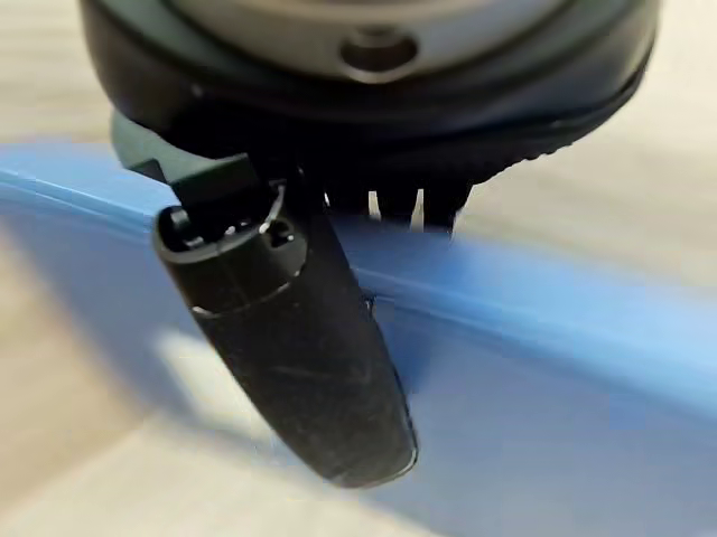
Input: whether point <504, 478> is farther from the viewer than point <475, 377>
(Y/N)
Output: Y
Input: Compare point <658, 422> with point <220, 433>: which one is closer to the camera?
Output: point <658, 422>
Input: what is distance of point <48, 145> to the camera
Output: 125 mm
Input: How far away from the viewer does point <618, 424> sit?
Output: 87 mm
